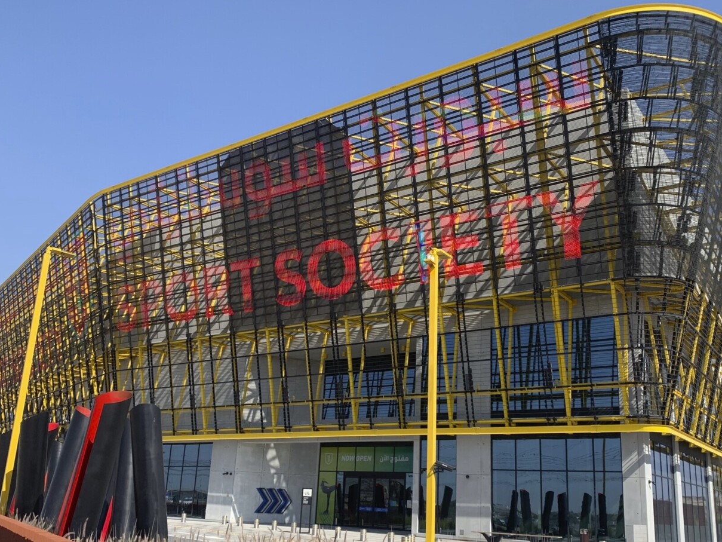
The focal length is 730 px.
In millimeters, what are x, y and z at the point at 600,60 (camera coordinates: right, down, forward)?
(10485, -9204, 31763)

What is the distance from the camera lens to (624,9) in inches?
1201

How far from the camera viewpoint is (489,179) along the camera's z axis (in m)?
37.6

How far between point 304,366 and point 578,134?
919 inches

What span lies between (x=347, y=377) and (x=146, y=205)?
18.0 metres

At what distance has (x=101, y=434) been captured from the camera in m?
16.5

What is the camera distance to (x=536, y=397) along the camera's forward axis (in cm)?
3434

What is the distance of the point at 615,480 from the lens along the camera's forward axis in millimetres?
31103

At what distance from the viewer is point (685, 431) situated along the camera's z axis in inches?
1332

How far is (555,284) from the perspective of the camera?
3371cm

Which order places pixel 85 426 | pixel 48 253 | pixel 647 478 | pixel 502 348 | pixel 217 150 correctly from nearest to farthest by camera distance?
1. pixel 85 426
2. pixel 48 253
3. pixel 647 478
4. pixel 502 348
5. pixel 217 150

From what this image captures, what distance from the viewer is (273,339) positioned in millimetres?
45263

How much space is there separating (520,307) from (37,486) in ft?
75.9

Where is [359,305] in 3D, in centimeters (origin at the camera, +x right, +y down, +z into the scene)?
(-6, 188, 3953)

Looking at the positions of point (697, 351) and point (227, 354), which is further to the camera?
point (227, 354)

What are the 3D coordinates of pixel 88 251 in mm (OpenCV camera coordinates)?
(-20357, -1425, 54410)

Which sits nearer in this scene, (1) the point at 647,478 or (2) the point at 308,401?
(1) the point at 647,478

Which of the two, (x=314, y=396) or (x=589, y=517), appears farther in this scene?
(x=314, y=396)

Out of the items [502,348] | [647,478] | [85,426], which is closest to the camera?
[85,426]

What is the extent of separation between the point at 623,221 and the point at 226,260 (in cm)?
2407

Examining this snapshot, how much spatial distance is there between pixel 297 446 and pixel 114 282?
18.2 metres

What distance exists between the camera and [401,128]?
37.1 m

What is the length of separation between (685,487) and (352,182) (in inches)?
882
